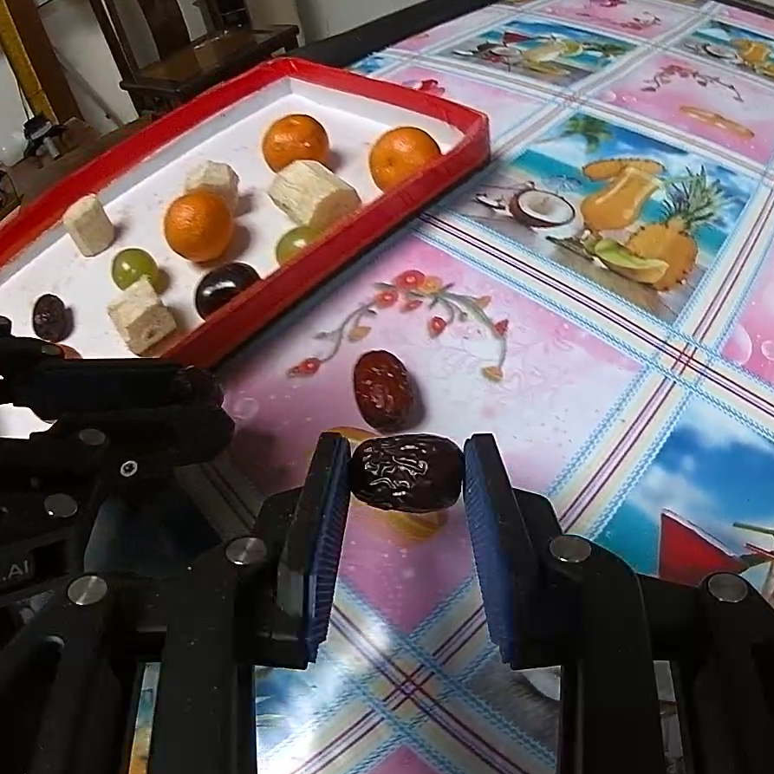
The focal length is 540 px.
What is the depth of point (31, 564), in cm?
6.9
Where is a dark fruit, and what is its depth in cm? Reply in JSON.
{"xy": [395, 472], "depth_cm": 11.6}
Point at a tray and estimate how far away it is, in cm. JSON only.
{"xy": [29, 257], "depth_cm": 28.8}
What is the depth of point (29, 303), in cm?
26.0
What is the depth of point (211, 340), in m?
0.193
